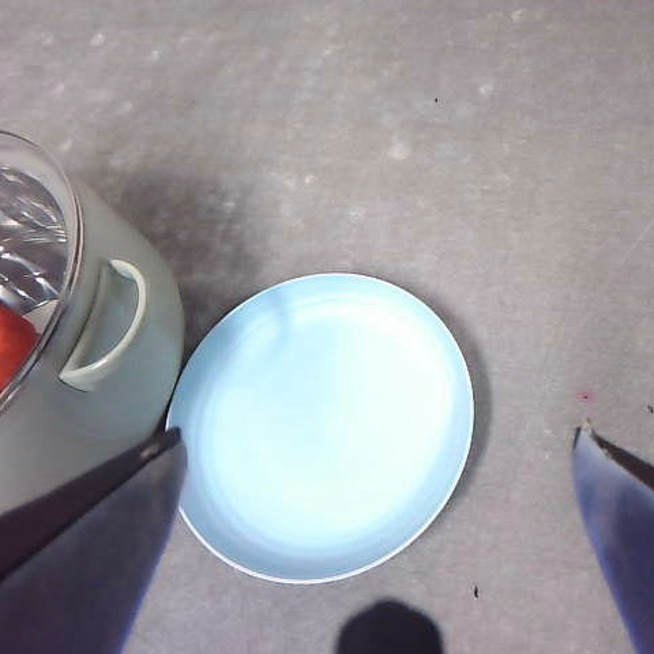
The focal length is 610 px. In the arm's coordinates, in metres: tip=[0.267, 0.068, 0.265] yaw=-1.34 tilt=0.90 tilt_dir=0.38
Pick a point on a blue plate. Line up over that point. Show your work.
Blue plate: at (330, 424)
Where the gripper would land: (454, 586)
Offset right in the picture ≈ -0.075 m
Offset up in the picture ≈ 0.099 m
Picture right, in the arm's axes = (cos(yaw), sin(yaw)) = (cos(-1.34), sin(-1.34)) = (0.229, -0.973)
Picture up, in the arm's axes = (-sin(yaw), cos(yaw)) = (0.973, 0.229)
Move = offset right * picture right + offset up * picture up = -0.075 * (0.229, -0.973) + 0.099 * (0.973, 0.229) = (0.079, 0.096) m
Target = tip + move = (0.267, 0.068) + (0.079, 0.096) = (0.346, 0.164) m
Length of the move = sqrt(0.079^2 + 0.096^2) = 0.124 m
Lined up before moving (within 0.02 m)? 0.124 >= 0.02, so no
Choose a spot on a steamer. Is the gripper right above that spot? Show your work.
Steamer: at (112, 395)
Where the gripper would land: (454, 586)
Offset right in the picture ≈ -0.184 m
Offset up in the picture ≈ 0.094 m
Picture right, in the arm's axes = (cos(yaw), sin(yaw)) = (cos(-1.34), sin(-1.34)) = (0.229, -0.973)
Picture up, in the arm's axes = (-sin(yaw), cos(yaw)) = (0.973, 0.229)
Move = offset right * picture right + offset up * picture up = -0.184 * (0.229, -0.973) + 0.094 * (0.973, 0.229) = (0.049, 0.201) m
Target = tip + move = (0.267, 0.068) + (0.049, 0.201) = (0.316, 0.269) m
Length of the move = sqrt(0.049^2 + 0.201^2) = 0.207 m
Lined up (within 0.02 m)? 0.207 >= 0.02, so no
